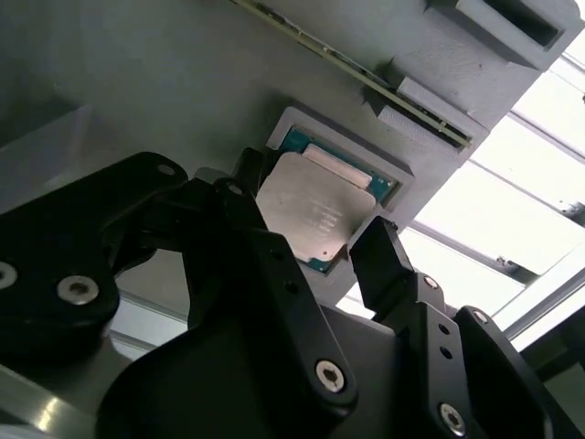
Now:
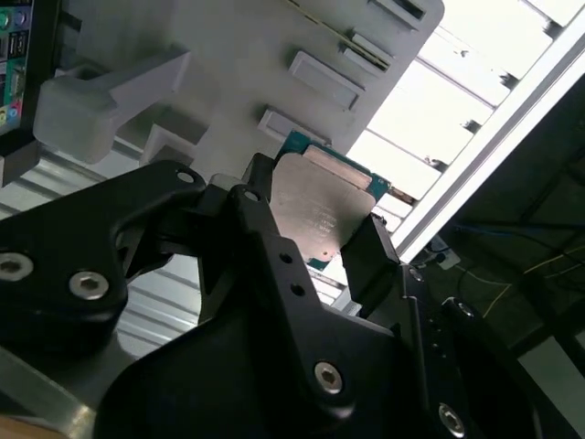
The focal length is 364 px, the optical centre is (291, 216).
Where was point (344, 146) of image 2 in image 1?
hidden
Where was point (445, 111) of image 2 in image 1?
[545, 195]
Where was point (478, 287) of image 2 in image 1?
hidden
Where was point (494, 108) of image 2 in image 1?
out of view
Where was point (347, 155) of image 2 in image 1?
hidden
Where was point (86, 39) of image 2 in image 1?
out of view
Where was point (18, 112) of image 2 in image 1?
out of view
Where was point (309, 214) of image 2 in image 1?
moved
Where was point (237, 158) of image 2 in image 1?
hidden
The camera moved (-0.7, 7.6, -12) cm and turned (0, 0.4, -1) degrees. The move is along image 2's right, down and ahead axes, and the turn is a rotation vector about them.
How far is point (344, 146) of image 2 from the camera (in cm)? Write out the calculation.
In image 1: hidden, so can't triangulate
Depth by eye ≈ 29.7 cm
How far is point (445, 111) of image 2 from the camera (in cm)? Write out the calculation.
In image 1: (545, 195)
Lens distortion: small
Without the rotation = (545, 195) rotated by (0, -0.4, 1) degrees = (542, 199)
Disparity in x = 542 - 445 = 97 px
Pixels from centre = 542 - 291 = 251 px
Depth = (focal length · move right - pixels from centre · move ahead) / disparity = (364 · (-0.7) - 251 · (-12)) / 97 = (-254.8 - (-3012)) / 97 = 2757.2 / 97 = 28.4 cm
